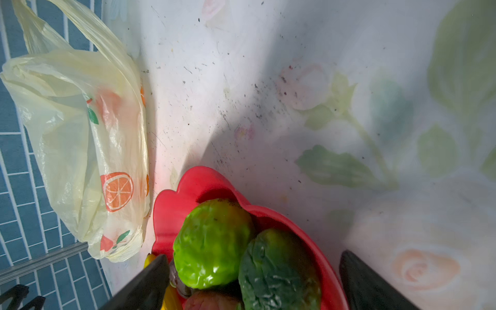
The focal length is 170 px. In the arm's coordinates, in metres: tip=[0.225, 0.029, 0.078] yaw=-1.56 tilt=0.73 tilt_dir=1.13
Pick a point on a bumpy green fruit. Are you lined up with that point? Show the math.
Bumpy green fruit: pixel (216, 235)
Spot straight below the gripper: (268, 242)
Error right in the image ≈ -0.041 m
Error up in the image ≈ -0.007 m (measured parallel to the ground, though from here the point appears above the landing spot)
Image right, in the arm's axes = (cos(yaw), sin(yaw)) = (cos(-1.56), sin(-1.56)) = (0.011, -1.000)
Image up, in the arm's axes = (-sin(yaw), cos(yaw)) = (1.000, 0.011)
Move = error right × image right + error up × image up = -0.041 × (0.011, -1.000) + (-0.007) × (1.000, 0.011) = (-0.007, 0.041) m
New position = tip + move = (0.225, 0.029) + (-0.007, 0.041) = (0.218, 0.070) m
Distance to move = √((-0.007)² + 0.041²) = 0.042 m
Lined up (within 0.02 m)? 0.042 ≥ 0.02, so no
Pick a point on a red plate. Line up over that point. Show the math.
Red plate: pixel (204, 185)
Spot straight below the gripper: (268, 242)
Error right in the image ≈ -0.077 m
Error up in the image ≈ 0.017 m
Image right, in the arm's axes = (cos(yaw), sin(yaw)) = (cos(-1.56), sin(-1.56)) = (0.011, -1.000)
Image up, in the arm's axes = (-sin(yaw), cos(yaw)) = (1.000, 0.011)
Move = error right × image right + error up × image up = -0.077 × (0.011, -1.000) + 0.017 × (1.000, 0.011) = (0.016, 0.077) m
New position = tip + move = (0.225, 0.029) + (0.016, 0.077) = (0.241, 0.106) m
Distance to move = √(0.016² + 0.077²) = 0.079 m
Lined up already (within 0.02 m)? 0.079 ≥ 0.02, so no
